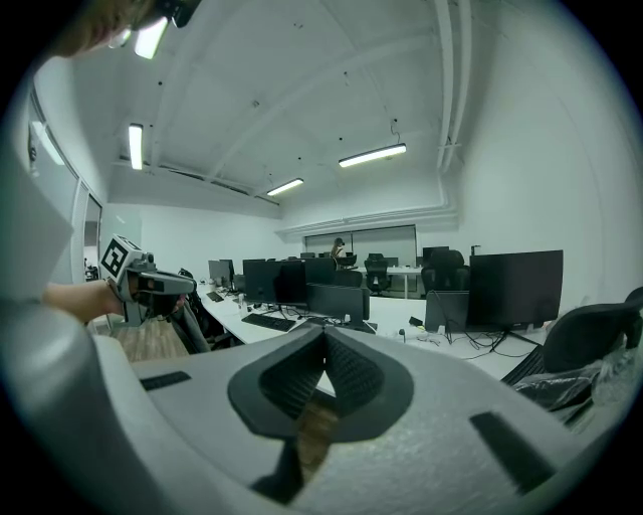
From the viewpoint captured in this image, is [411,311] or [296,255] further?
[296,255]

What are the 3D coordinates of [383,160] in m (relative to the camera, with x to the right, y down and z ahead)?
(1.466, -2.222, 3.158)

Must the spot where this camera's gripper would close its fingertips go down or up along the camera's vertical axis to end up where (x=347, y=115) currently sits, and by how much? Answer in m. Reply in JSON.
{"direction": "up", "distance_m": 2.339}

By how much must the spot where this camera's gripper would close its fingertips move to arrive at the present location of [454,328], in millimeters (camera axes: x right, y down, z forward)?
(774, 383, 549)

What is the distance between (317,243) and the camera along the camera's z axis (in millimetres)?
5299

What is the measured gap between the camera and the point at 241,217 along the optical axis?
443.2 centimetres

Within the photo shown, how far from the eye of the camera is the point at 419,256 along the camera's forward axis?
3365 millimetres

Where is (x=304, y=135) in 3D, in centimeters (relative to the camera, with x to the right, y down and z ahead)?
(-33.0, -225.8, 246.7)

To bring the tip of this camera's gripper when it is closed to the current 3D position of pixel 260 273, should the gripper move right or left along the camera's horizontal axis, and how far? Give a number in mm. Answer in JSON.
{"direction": "left", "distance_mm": 526}

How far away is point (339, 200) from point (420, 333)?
419.2 cm

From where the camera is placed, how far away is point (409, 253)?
363.8cm

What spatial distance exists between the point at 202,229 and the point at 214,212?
62.0 centimetres

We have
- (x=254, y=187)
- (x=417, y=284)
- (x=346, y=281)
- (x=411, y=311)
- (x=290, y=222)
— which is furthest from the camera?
(x=290, y=222)

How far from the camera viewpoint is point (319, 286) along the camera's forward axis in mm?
1193

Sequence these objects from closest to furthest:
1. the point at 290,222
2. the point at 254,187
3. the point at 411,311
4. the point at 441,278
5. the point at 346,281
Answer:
the point at 411,311
the point at 441,278
the point at 346,281
the point at 254,187
the point at 290,222

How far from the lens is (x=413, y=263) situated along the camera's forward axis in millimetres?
3585

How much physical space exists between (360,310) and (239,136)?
3431mm

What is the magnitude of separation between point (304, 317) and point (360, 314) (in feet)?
1.48

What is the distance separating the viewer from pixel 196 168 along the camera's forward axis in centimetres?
290.9

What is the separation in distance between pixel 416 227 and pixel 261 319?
3817 mm

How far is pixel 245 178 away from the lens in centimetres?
388.0

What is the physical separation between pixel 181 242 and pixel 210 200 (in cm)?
144.7

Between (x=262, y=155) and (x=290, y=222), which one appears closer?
(x=262, y=155)

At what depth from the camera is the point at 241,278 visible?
2.03m

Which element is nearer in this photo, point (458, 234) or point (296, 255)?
point (458, 234)

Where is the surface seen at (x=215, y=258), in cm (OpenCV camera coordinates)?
(-294.0, 13.6, 367.4)

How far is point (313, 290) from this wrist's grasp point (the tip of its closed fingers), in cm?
115.1
